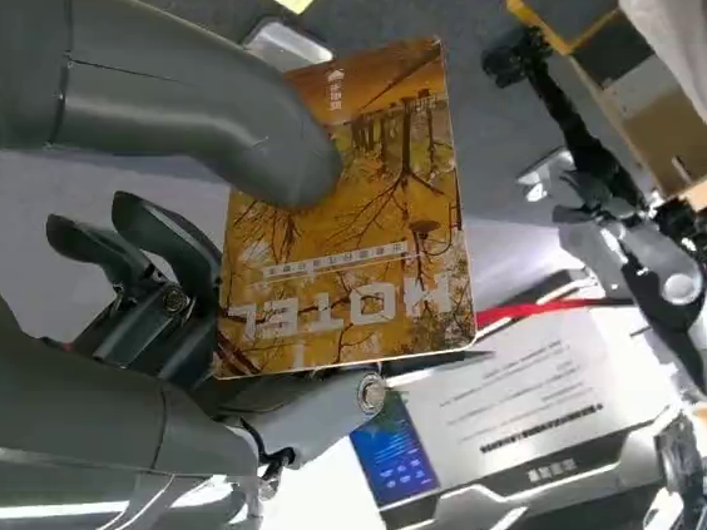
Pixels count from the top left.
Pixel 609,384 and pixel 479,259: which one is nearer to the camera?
Pixel 479,259

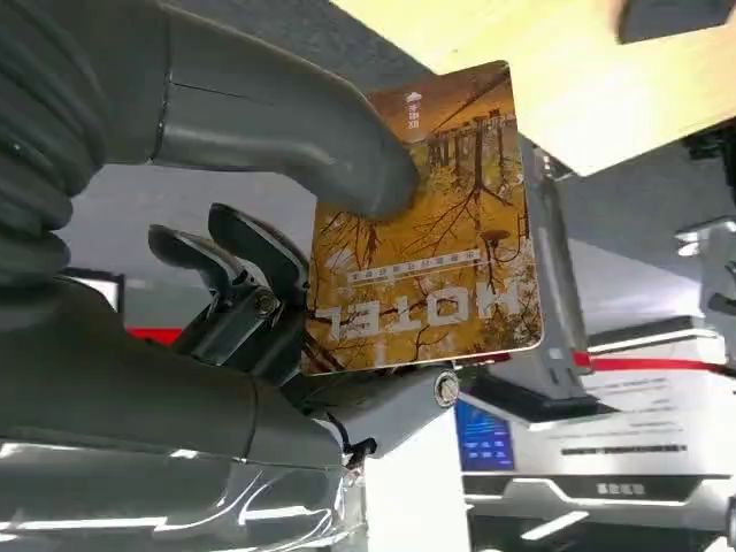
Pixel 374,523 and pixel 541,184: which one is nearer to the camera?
Pixel 541,184

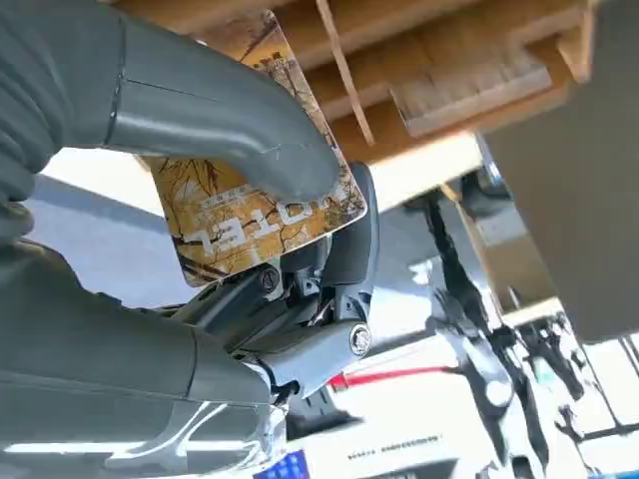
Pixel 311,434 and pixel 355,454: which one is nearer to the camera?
Pixel 311,434

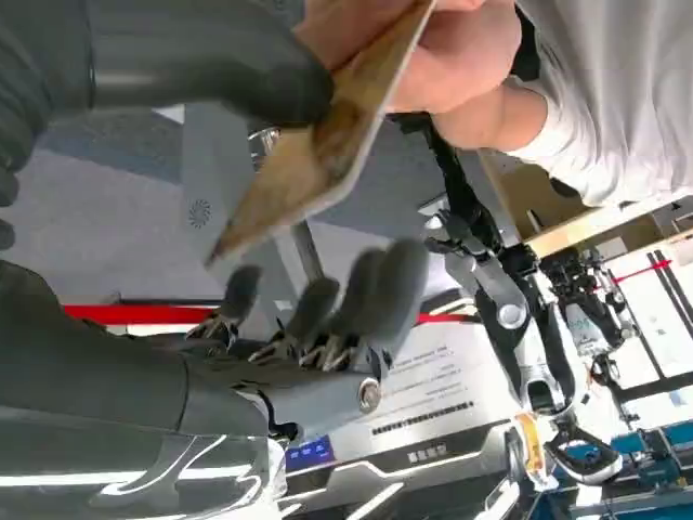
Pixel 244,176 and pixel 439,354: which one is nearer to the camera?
Pixel 244,176

